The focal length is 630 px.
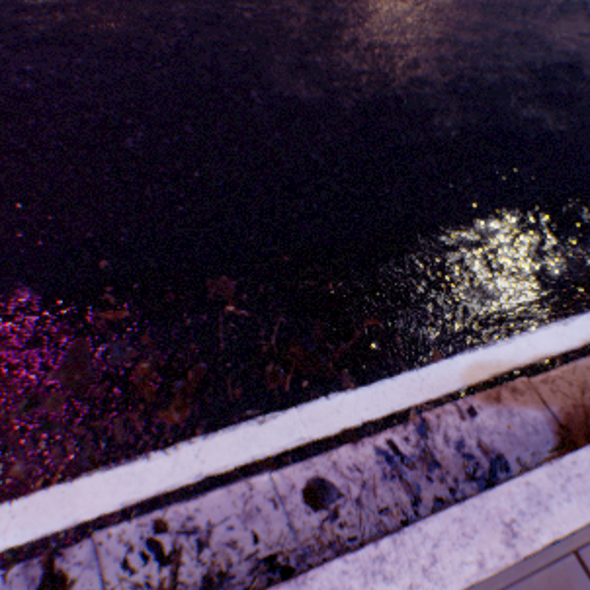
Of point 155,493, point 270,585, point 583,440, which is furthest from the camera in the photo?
point 583,440

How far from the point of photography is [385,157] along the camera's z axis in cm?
322

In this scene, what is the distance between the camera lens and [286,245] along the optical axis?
9.09ft

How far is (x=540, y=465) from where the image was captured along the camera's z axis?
1.97 meters

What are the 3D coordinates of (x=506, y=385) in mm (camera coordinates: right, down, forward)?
(855, 365, 2383)

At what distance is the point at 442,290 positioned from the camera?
269 cm

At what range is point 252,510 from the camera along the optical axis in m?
2.02

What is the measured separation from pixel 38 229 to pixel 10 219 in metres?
0.11

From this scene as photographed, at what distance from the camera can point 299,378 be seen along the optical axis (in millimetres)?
2356

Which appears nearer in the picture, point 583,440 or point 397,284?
point 583,440

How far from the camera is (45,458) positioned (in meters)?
2.11

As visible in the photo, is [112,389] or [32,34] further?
[32,34]

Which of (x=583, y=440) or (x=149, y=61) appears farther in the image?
(x=149, y=61)

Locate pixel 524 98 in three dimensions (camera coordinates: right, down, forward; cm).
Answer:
(144, -122, 373)

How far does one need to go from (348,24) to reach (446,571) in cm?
339

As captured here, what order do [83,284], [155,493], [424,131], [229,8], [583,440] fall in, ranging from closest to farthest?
[155,493]
[583,440]
[83,284]
[424,131]
[229,8]

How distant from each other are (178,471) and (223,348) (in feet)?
1.62

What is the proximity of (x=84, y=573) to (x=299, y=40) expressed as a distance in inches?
121

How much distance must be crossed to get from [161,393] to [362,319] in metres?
0.82

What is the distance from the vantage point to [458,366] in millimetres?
2440

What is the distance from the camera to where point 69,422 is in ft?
7.20

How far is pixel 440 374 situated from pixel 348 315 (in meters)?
0.44

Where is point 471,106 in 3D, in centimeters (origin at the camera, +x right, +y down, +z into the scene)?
(106, -112, 360)
